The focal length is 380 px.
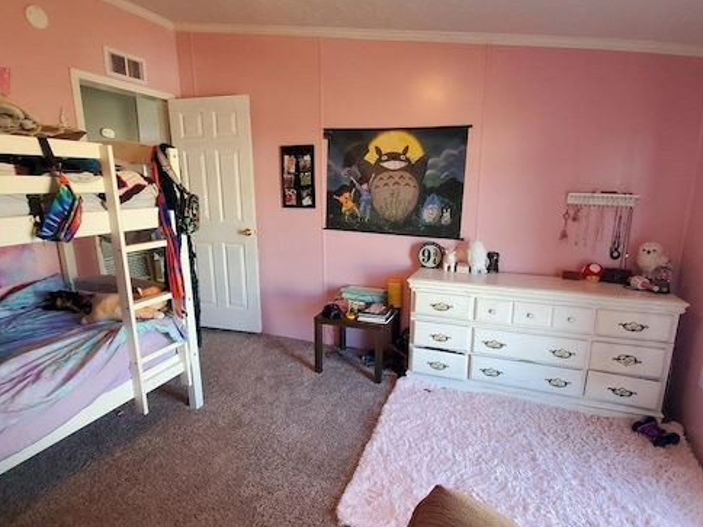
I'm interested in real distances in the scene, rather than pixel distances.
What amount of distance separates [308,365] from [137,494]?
145 centimetres

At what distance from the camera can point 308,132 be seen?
3.14 meters

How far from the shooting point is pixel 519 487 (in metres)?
1.81

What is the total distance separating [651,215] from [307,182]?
8.25 feet

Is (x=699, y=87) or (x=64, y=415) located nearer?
(x=64, y=415)

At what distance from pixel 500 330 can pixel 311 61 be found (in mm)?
2488

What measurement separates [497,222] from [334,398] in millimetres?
1737

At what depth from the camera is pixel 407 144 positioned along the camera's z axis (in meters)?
2.90

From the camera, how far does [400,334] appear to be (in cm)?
313

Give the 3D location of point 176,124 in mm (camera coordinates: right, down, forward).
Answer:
(-1556, -1245, 3408)

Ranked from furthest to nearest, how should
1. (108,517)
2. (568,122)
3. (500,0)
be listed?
(568,122) > (500,0) > (108,517)

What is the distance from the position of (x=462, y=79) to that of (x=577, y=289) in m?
1.66

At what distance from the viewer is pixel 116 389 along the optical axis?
1.99 m

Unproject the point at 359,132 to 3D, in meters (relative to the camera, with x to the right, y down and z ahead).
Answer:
(0.07, -1.04, 2.99)

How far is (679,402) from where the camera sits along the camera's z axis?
2.33 meters

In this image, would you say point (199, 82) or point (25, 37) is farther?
point (199, 82)

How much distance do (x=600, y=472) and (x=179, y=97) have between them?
4067 mm

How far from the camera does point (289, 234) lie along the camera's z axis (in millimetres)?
3377

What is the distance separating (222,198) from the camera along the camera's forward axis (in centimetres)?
344

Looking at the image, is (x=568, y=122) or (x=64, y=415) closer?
(x=64, y=415)

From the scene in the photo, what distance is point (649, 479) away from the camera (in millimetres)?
1850

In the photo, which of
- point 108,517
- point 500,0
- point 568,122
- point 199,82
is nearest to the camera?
point 108,517

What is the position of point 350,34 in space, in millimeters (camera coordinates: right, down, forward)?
(-1, -1738, 2862)
